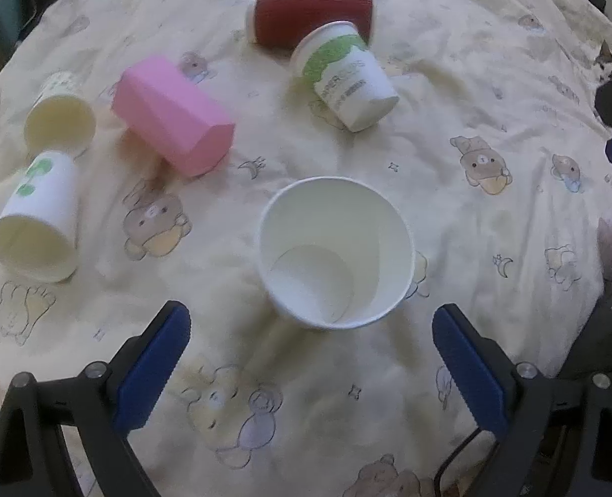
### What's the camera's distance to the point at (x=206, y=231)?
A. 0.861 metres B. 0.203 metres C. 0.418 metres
B

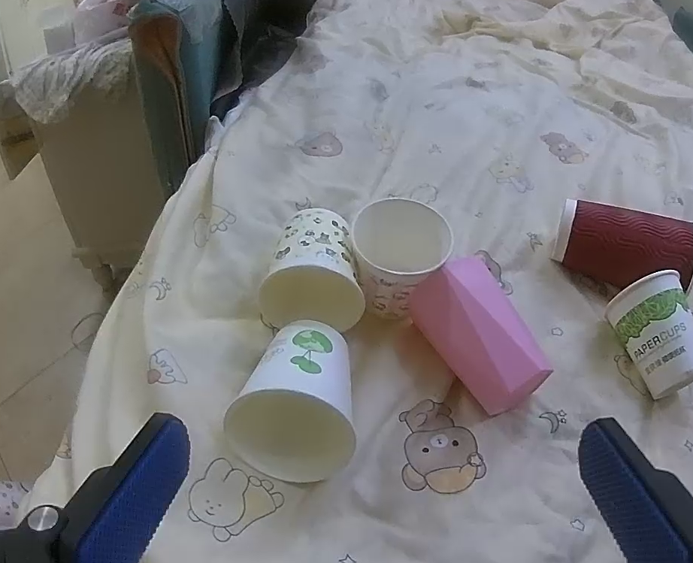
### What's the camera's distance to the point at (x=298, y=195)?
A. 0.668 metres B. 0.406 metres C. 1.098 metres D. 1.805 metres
B

